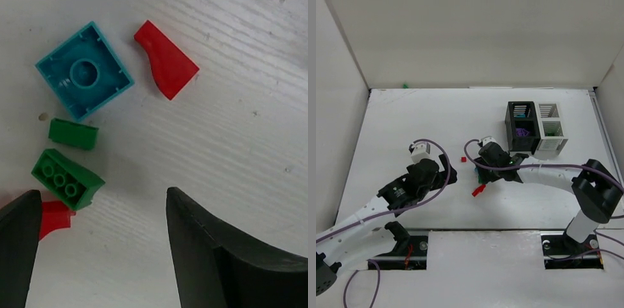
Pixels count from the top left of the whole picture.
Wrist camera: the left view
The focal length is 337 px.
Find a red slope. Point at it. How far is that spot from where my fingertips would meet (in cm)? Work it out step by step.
Where the fingertips would meet: pixel (103, 196), depth ≈ 14.9 cm
Red slope: pixel (165, 60), depth ≈ 14.8 cm
Forward = object depth − fingertip depth = 14.8 − 14.9 = -0.1 cm
Right of the fingertips ≈ 2.7 cm
Down from the fingertips ≈ -6.0 cm
Straight-line distance = √(forward² + right² + down²) = √((-0.1)² + 2.7² + (-6.0)²) = 6.6 cm
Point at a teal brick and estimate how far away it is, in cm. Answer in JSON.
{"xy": [85, 71], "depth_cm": 14.8}
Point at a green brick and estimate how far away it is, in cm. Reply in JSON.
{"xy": [67, 178], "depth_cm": 16.9}
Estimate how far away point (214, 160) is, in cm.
17.4
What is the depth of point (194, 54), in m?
0.16
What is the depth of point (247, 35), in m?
0.16
